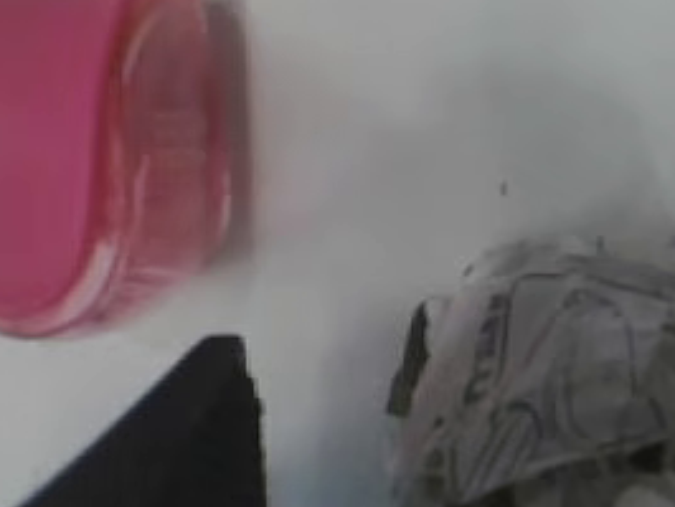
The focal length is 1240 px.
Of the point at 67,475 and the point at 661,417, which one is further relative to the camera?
the point at 661,417

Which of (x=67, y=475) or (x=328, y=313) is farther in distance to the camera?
(x=328, y=313)

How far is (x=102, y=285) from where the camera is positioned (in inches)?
5.00

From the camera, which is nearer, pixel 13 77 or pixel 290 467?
pixel 13 77

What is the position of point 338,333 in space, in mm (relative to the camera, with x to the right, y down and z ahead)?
(0, 10, 159)

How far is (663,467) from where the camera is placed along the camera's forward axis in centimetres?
13.8

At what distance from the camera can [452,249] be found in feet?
0.507

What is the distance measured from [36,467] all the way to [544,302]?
7.4 centimetres

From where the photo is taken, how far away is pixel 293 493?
6.49 inches

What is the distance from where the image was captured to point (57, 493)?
0.310ft

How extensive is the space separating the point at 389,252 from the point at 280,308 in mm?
16

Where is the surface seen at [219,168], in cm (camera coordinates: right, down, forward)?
(-1.4, -1.0, 15.2)

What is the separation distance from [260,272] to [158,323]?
0.048ft

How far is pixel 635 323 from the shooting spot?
0.122 m

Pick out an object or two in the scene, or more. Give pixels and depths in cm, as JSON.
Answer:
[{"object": "crumpled paper", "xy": [567, 434], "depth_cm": 12.1}]

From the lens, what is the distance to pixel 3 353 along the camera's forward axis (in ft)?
0.552

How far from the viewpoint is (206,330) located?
16.3cm

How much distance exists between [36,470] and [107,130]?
2.51 inches
